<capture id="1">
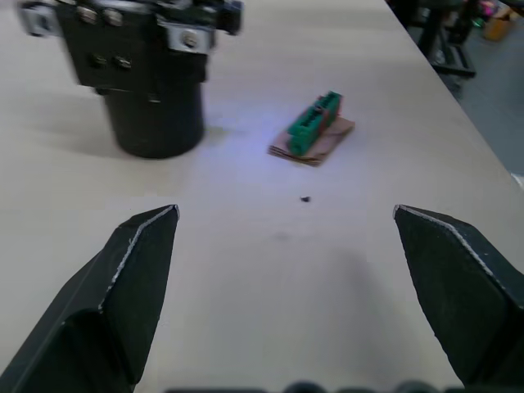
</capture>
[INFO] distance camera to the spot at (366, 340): 9.1 centimeters
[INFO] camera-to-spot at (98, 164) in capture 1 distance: 15.0 centimeters
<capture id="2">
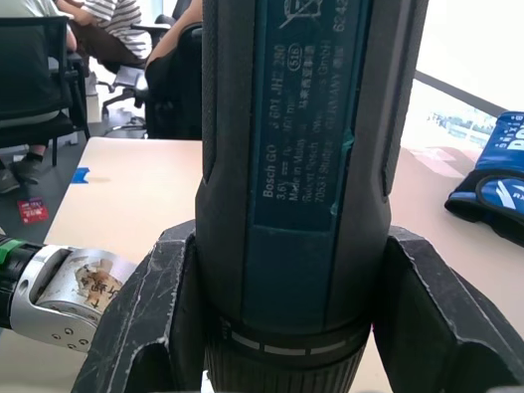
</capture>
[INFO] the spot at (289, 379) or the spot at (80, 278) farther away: the spot at (80, 278)
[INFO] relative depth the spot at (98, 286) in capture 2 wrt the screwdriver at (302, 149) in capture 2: 17.3 centimeters
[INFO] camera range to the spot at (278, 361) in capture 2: 7.4 centimeters
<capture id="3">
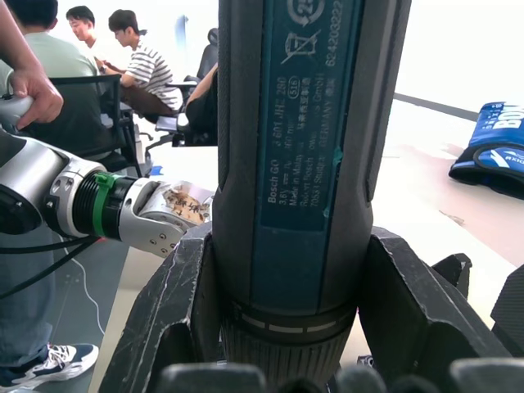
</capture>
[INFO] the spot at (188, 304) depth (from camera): 5.9 centimeters
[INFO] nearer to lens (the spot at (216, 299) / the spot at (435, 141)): the spot at (216, 299)
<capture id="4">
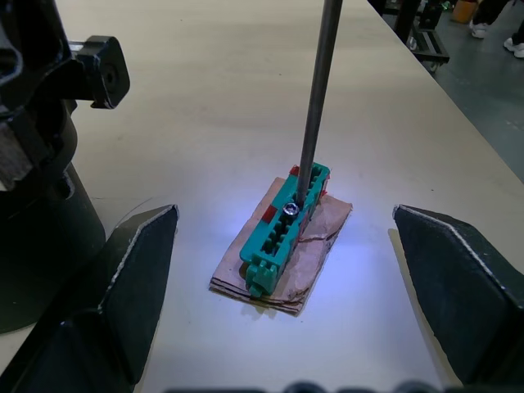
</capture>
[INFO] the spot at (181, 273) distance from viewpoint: 9.4 centimeters
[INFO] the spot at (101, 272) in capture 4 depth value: 5.9 centimeters
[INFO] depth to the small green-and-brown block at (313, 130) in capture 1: 16.5 centimeters
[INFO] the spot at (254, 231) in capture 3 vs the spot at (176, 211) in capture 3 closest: the spot at (254, 231) in capture 3
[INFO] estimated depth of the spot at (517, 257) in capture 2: 46.7 centimeters
